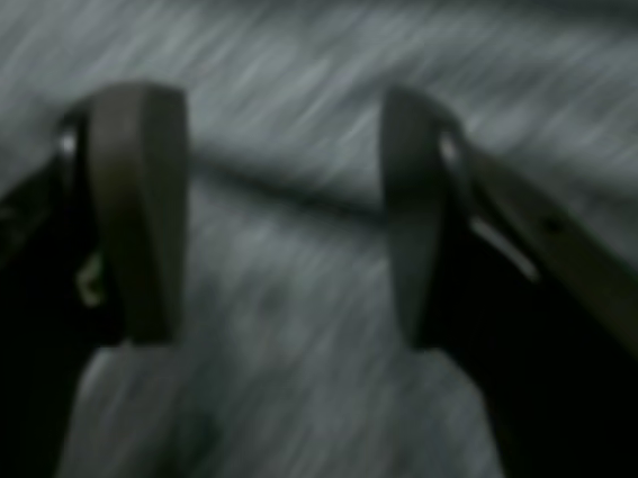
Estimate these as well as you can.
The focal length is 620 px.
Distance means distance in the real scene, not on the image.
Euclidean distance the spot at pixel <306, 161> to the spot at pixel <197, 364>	5 cm
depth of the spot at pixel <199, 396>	14 cm
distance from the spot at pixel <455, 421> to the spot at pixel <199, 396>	6 cm
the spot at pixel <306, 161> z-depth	15 cm
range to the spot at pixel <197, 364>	14 cm
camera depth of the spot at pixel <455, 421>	14 cm
